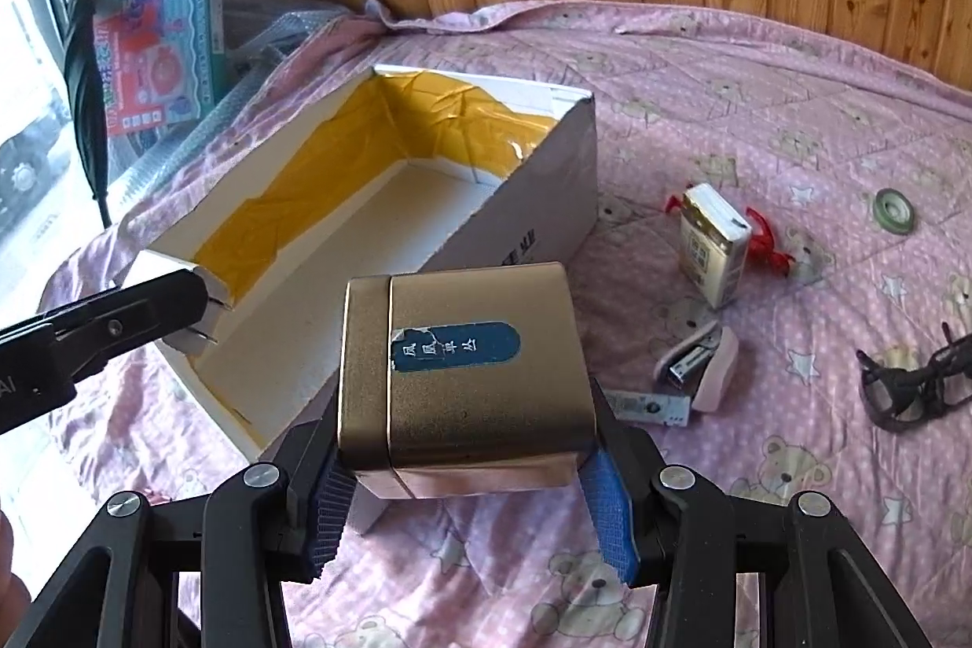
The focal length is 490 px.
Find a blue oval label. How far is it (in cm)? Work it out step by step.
Pixel: (438, 347)
Endpoints: (391, 351), (520, 341)
Apparent span = √((520 − 391)² + (351 − 341)²) = 129 px
True span ≈ 2.7 cm
Depth = focal length × true span ÷ apparent span = 490 × 2.7 ÷ 129 = 10.3 cm
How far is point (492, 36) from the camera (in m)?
0.689
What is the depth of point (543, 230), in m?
0.309
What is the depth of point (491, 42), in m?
0.668
